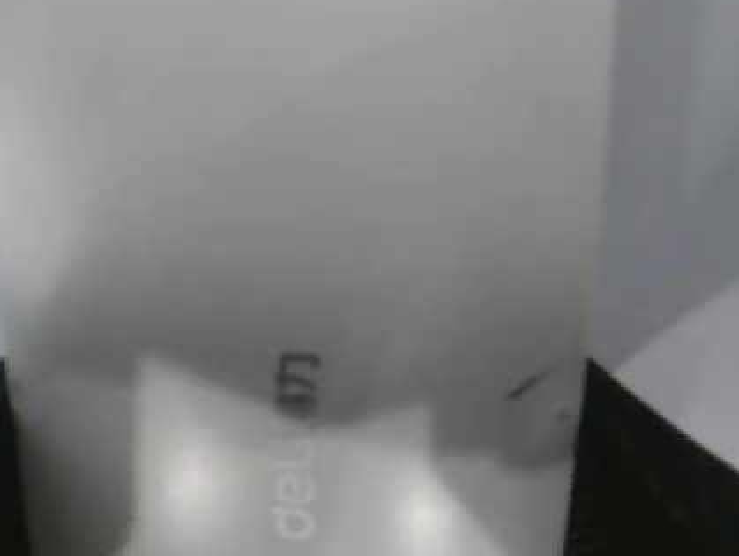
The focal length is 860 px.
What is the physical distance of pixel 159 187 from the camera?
0.080m

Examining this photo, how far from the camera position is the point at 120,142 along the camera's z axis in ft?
0.260

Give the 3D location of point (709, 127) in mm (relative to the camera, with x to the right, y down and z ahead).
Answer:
(40, -18, 105)

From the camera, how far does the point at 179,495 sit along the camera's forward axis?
9.5 centimetres

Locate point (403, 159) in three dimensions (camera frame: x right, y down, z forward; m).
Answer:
(0.003, -0.011, 0.080)

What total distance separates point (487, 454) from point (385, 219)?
3.0 cm

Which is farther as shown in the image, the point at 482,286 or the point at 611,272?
the point at 611,272

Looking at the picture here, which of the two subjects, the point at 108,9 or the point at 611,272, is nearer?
the point at 108,9

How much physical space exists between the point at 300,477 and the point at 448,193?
0.034 metres

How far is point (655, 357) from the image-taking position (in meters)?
0.117

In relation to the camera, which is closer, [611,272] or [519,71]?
[519,71]

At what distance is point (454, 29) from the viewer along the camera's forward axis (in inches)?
3.08

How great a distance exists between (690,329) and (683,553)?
0.043 metres

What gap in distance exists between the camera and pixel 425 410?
0.300 feet

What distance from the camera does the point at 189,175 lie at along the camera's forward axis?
80mm

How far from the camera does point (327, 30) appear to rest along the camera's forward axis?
3.00 inches

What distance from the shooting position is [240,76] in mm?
77

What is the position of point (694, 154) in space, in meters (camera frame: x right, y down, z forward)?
(0.038, -0.015, 0.106)

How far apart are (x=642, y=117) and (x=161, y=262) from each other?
0.059m
